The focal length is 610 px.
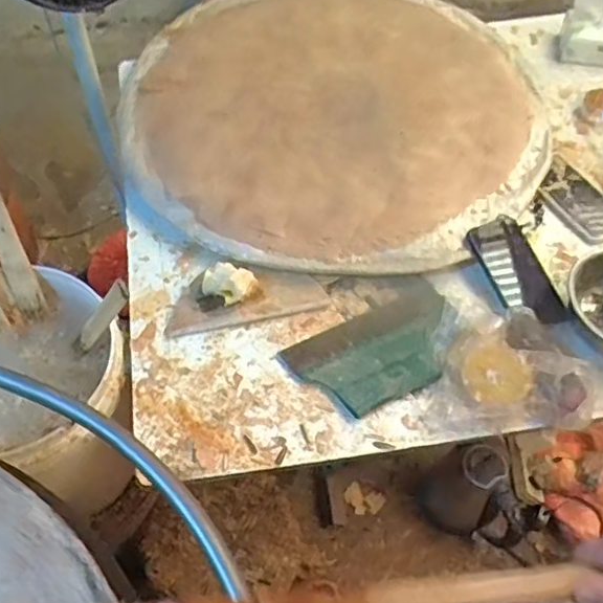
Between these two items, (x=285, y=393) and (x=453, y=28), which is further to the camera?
(x=453, y=28)

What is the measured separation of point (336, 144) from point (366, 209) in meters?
0.147

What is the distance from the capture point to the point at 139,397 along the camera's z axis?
0.732 metres

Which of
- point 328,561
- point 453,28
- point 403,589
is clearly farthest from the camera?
point 328,561

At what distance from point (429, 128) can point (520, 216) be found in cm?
19.3

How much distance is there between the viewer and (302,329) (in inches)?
32.04

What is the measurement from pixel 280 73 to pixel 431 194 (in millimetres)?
347

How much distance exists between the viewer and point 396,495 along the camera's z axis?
52.58 inches

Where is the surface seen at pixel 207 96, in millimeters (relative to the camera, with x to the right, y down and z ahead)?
(-155, -338, 1012)

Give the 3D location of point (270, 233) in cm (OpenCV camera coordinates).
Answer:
(-4.3, -9.2, 84.2)

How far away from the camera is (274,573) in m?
1.026

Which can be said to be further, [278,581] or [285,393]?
[278,581]

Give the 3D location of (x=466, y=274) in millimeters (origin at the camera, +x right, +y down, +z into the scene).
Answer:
(223, -36, 850)

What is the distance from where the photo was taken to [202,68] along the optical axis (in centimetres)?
105.7

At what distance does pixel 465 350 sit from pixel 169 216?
44.5 centimetres

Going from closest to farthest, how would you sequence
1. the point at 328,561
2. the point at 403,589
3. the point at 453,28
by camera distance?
the point at 403,589, the point at 453,28, the point at 328,561

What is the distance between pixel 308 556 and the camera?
127.0 centimetres

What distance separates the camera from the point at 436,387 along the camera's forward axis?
763 millimetres

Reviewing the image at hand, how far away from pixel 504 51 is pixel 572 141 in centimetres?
20.2

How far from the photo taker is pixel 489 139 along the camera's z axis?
0.945m

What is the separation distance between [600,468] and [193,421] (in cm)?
98.0

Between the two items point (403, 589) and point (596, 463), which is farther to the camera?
point (596, 463)

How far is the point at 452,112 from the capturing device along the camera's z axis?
990mm
